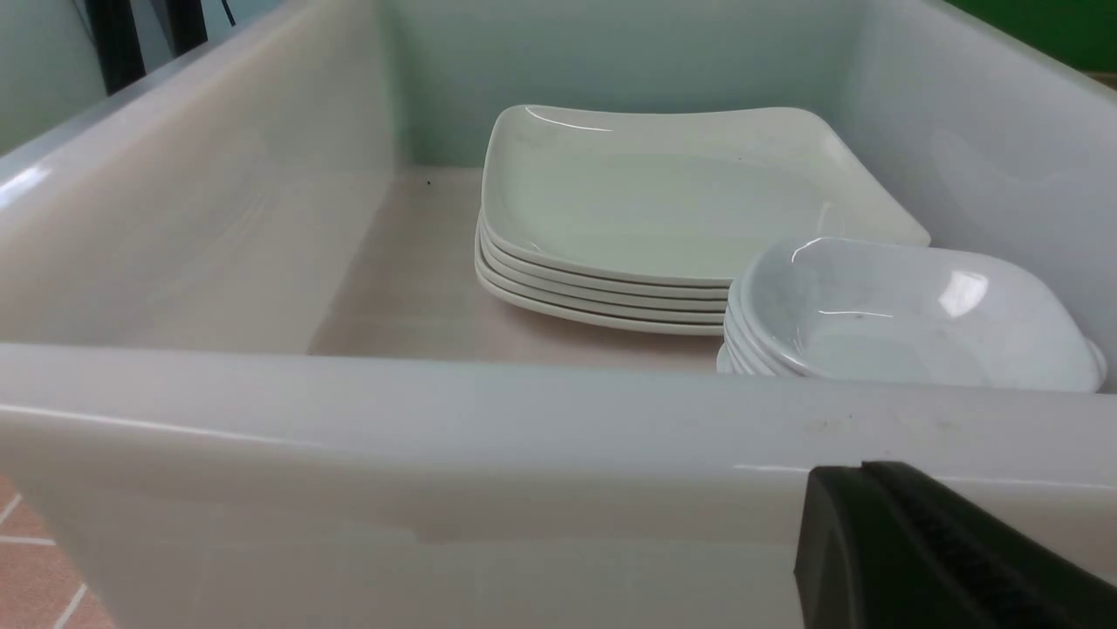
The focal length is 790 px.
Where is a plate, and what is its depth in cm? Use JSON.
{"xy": [633, 197], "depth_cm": 49.0}
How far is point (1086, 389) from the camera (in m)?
0.267
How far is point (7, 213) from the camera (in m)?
0.205
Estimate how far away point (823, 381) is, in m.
0.150
